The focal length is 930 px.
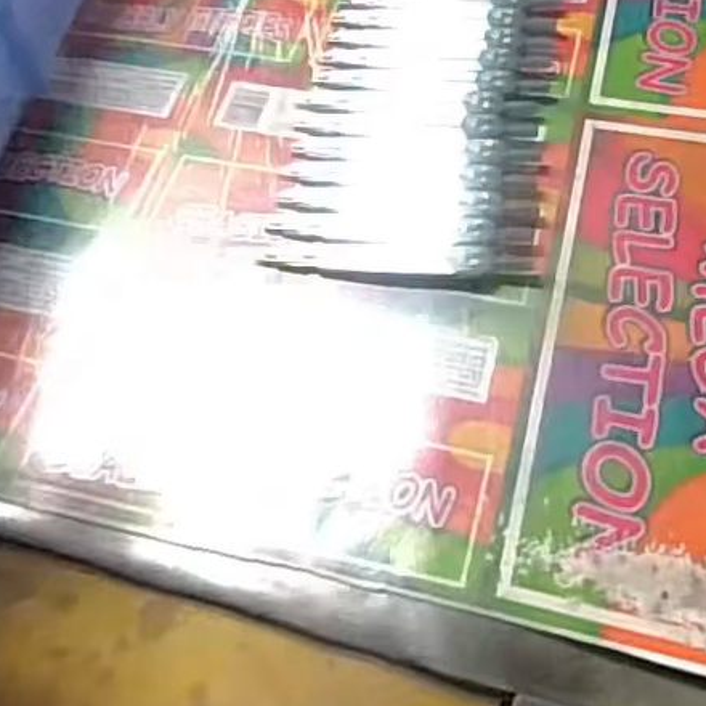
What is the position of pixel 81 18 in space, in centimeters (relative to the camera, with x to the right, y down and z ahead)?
(-14.5, -17.8, 48.6)

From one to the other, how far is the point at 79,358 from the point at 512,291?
0.575ft

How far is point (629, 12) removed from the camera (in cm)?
44.4

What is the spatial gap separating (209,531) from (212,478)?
0.064 ft

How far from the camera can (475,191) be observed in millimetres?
389

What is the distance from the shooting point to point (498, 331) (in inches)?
14.26

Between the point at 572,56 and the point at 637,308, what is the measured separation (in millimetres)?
143

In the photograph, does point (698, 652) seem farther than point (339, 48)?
No

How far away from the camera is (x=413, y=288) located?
0.375 m

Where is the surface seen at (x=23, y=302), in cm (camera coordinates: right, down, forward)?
(-13.7, -2.2, 39.7)

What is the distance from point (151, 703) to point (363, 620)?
0.232ft

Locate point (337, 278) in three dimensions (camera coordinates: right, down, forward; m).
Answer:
(-0.006, -0.031, 0.383)

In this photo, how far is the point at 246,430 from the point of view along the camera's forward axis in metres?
0.357

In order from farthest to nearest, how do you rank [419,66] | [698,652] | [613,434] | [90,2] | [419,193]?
[90,2] > [419,66] > [419,193] > [613,434] > [698,652]

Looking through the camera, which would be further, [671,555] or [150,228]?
[150,228]

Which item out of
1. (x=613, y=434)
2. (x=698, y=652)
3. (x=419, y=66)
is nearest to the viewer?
(x=698, y=652)

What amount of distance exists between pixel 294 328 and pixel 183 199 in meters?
0.088

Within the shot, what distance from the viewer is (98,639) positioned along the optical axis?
0.327m

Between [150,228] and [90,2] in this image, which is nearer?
[150,228]

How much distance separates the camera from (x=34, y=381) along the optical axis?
1.246 ft

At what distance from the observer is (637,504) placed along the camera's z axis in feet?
1.068

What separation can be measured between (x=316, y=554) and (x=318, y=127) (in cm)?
19.7

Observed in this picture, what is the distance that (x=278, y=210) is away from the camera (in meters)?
0.405
